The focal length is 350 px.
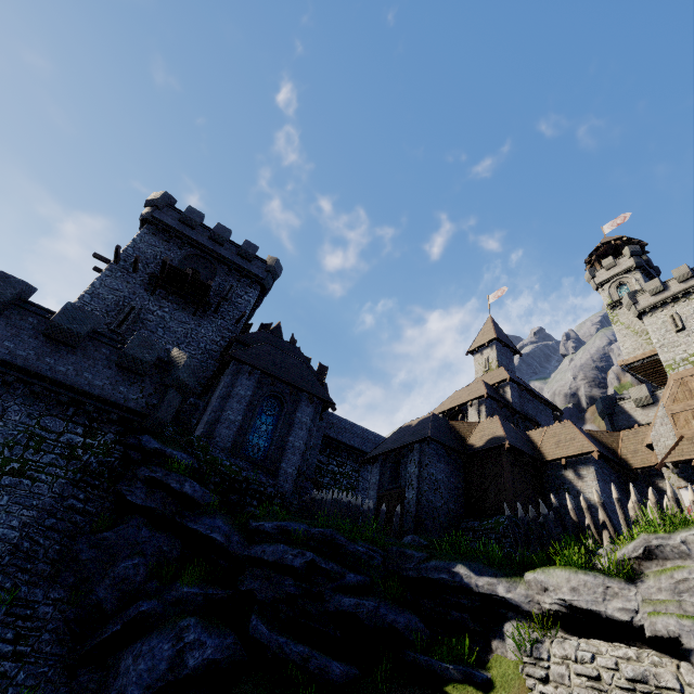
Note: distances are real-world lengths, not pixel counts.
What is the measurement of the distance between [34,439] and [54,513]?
3.03 meters

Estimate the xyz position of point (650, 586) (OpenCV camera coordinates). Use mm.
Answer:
(7458, 5884, 8539)

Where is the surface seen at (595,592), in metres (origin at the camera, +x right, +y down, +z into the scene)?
(6.45, 6.36, 8.99)

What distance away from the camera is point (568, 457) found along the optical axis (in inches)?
751

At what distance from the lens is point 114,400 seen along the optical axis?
1544cm

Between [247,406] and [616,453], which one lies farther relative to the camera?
[616,453]

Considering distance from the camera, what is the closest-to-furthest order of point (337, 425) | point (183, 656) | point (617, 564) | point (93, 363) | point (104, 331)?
point (617, 564)
point (183, 656)
point (93, 363)
point (104, 331)
point (337, 425)

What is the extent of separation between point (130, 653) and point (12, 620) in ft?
13.7

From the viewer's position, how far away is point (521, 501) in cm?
1833

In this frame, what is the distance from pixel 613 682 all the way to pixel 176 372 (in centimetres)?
1822

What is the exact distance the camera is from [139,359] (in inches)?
643

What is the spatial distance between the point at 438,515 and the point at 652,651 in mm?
11338

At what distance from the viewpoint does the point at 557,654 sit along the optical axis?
29.2 ft

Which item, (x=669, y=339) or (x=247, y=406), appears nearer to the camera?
(x=247, y=406)

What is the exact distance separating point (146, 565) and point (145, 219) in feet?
79.4

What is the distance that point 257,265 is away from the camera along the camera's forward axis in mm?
30609

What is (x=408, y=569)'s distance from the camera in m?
12.5

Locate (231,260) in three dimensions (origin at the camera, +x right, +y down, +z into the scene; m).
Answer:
(-9.74, -7.27, 29.27)

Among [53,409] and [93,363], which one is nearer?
[53,409]

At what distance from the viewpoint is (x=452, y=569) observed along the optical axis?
11.6 m

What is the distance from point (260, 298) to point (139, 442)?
63.9ft

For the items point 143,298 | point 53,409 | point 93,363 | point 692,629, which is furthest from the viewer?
point 143,298

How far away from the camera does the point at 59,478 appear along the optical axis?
13664 millimetres
